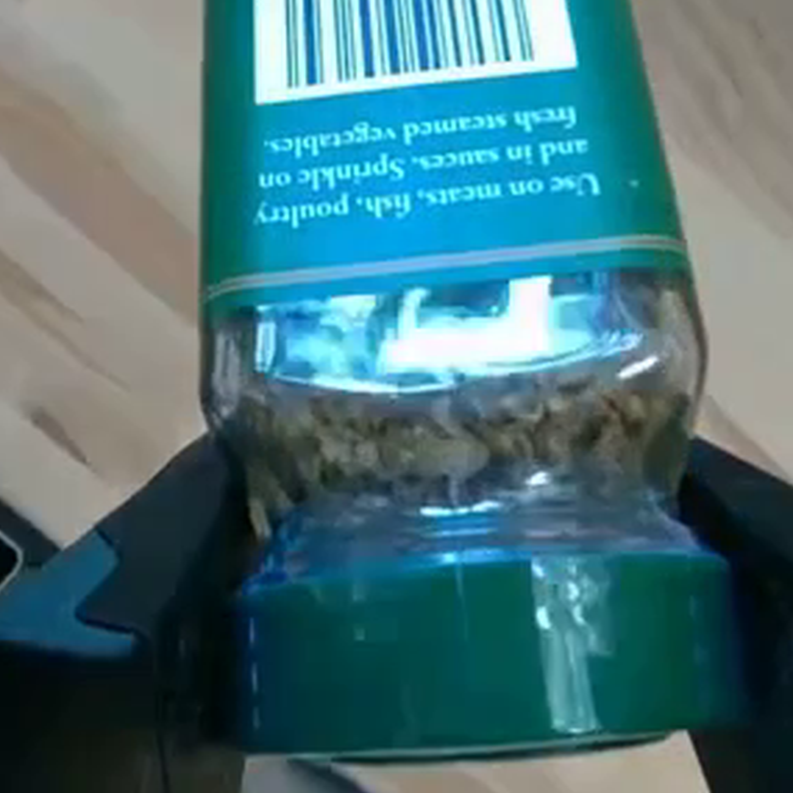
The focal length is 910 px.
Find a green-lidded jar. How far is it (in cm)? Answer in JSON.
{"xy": [454, 346], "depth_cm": 7.5}
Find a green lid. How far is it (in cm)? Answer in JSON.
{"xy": [510, 655], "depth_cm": 6.4}
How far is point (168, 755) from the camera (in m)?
0.06
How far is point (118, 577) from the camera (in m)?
0.07
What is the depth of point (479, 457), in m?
0.07
